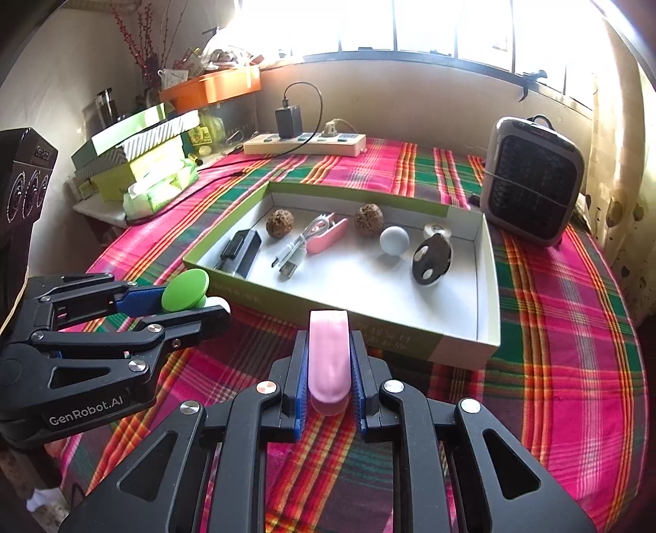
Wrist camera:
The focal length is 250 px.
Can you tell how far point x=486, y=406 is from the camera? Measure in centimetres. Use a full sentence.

Point x=486, y=406 sits 12.4 centimetres from the camera.

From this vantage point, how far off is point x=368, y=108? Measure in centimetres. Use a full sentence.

The range from the camera to point x=368, y=108 is 51.1 centimetres.

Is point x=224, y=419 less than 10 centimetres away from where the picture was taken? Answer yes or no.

Yes.

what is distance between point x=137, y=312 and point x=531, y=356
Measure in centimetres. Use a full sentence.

The real-world distance between point x=137, y=312 and point x=531, y=356 is approximately 27.6 centimetres.

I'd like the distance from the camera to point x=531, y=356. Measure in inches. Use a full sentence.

Seen from the camera, point x=531, y=356 lies at a depth of 5.5 inches.

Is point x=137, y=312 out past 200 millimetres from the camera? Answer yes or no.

No.

